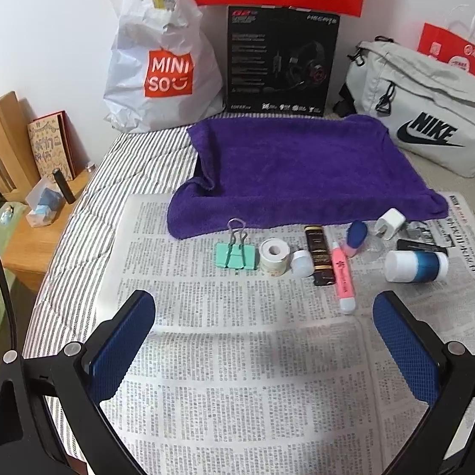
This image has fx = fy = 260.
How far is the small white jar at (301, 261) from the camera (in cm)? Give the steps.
True span ≈ 3.0 cm
Edge pixels: (298, 250), (305, 277)
Span in the image = √((305 - 298)² + (277 - 250)²) = 28 px
Distance from the camera = focal length · true span / span in the image = 260 · 3.0 / 28 = 27.9 cm
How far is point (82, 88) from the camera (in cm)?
50.6
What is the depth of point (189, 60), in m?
0.35
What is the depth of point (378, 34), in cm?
45.3
